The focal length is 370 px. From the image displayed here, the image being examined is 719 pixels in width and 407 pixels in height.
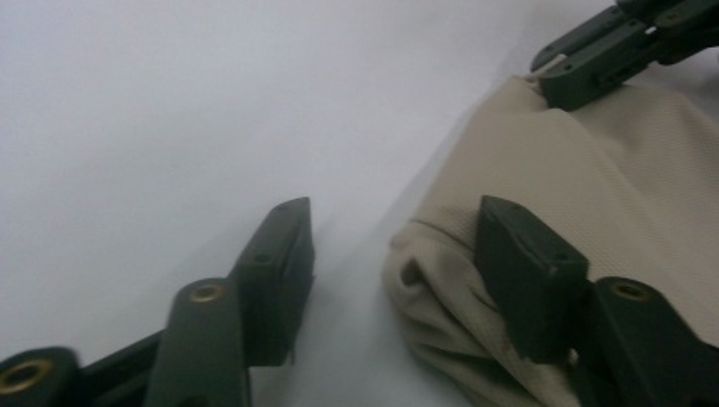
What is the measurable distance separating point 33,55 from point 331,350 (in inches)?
6.13

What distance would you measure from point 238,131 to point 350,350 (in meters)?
0.086

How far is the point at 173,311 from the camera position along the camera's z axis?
0.199 feet

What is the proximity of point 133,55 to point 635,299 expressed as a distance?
17.9cm

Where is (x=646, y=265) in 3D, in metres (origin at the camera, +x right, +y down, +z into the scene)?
(0.079, 0.017, 0.101)

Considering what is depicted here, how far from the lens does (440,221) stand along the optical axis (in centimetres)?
9.8

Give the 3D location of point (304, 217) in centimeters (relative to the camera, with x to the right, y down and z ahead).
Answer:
(-1.4, 0.3, 9.1)

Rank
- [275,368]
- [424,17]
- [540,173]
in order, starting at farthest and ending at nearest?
[424,17], [540,173], [275,368]

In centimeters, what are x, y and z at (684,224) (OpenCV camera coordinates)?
(11.0, 0.7, 12.3)

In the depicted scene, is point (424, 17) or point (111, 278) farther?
point (424, 17)

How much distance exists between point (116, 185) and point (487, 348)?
0.118 m

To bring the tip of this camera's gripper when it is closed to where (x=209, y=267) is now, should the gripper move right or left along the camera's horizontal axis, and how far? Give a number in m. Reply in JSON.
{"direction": "left", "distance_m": 0.053}

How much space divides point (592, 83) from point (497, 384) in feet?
0.438

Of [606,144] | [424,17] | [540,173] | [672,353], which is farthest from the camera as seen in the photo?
[424,17]

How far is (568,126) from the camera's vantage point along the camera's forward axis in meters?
0.141

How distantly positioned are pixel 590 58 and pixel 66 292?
199mm

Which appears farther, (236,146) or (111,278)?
(236,146)

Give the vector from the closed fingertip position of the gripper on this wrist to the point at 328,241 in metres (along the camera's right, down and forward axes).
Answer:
(-0.020, 0.005, 0.004)

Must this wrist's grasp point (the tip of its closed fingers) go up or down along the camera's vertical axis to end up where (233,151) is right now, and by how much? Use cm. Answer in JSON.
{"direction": "up", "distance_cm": 2.6}

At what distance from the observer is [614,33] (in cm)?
15.2

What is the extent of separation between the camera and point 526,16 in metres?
0.220

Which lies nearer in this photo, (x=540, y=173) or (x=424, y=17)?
(x=540, y=173)

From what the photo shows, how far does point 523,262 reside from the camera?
0.074 metres

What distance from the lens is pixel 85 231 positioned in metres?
0.107

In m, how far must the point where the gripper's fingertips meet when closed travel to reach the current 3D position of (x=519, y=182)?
0.043

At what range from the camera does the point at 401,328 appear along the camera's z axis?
97 mm

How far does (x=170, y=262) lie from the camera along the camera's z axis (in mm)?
106
